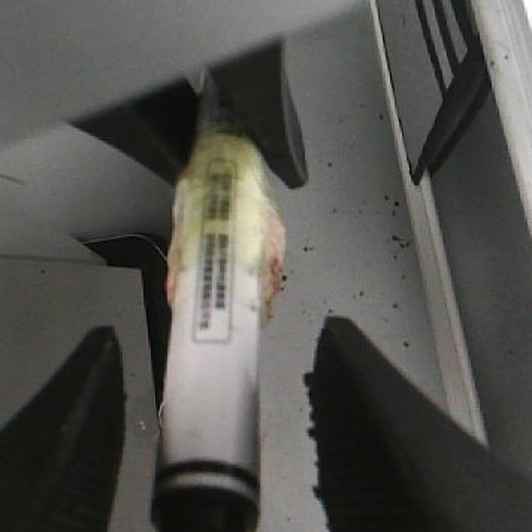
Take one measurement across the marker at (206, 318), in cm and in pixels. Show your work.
Physical span ≈ 1.5 cm
Edge pixels: (171, 315), (262, 324)
Span in the image = √((262 - 171)² + (324 - 315)²) = 91 px
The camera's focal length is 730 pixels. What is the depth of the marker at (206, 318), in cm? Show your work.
Distance from the camera = focal length × physical span / span in the image = 730 × 1.5 / 91 = 12.0 cm
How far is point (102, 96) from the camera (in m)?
0.065
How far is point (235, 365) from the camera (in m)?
0.113
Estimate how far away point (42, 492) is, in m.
0.070
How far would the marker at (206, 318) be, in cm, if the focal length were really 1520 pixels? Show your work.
Distance from the camera = focal length × physical span / span in the image = 1520 × 1.5 / 91 = 25.1 cm
